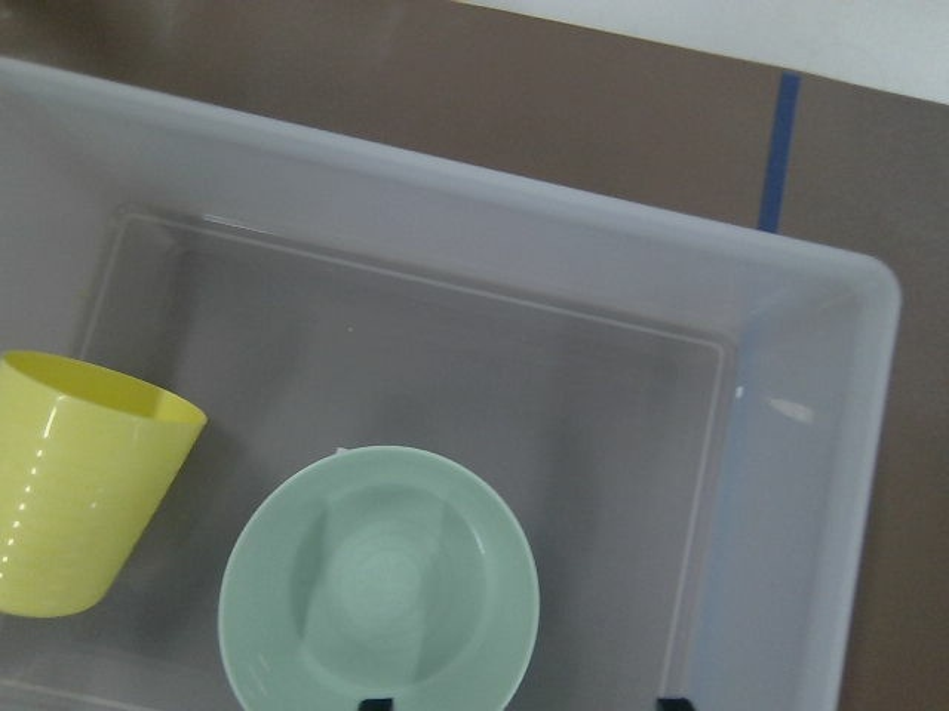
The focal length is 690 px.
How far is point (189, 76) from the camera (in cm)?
32.8
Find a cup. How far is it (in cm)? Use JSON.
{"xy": [97, 440], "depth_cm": 23.9}
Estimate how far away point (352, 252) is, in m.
0.32
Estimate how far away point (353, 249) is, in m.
0.32
